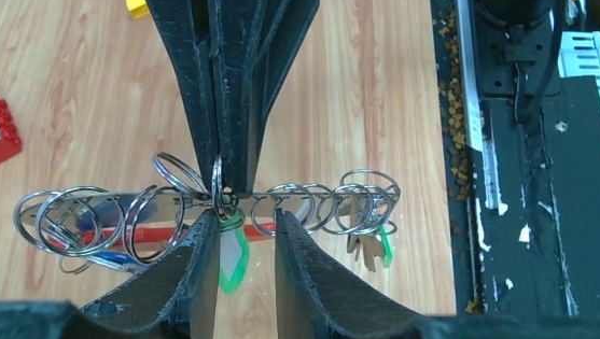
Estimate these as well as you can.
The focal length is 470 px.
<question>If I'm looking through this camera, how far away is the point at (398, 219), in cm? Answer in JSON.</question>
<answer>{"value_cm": 41.0}</answer>
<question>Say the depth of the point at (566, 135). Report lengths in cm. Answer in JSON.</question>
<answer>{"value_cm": 43.3}</answer>
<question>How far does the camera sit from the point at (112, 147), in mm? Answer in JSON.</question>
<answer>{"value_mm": 434}</answer>
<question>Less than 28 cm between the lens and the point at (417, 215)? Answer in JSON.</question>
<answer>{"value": false}</answer>
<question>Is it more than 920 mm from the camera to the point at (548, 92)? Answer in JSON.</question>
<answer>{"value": false}</answer>
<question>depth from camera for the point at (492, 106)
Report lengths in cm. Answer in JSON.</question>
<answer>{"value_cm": 44.7}</answer>
